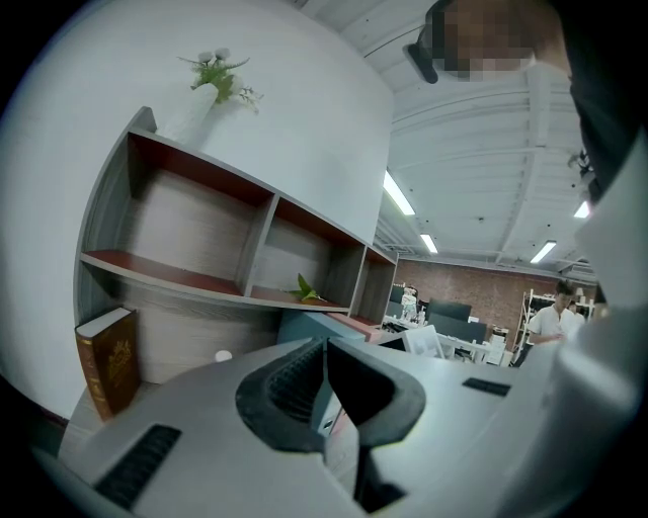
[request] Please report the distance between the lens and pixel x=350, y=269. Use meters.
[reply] 0.487 meters
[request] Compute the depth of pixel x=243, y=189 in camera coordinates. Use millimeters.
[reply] 281 millimeters
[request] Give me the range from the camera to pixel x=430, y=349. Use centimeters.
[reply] 15.0 centimeters
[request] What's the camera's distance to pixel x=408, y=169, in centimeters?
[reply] 183.6 centimeters
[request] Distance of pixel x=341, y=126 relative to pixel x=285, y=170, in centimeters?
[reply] 39.5 centimeters
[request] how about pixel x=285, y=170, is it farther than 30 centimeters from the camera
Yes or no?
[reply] yes
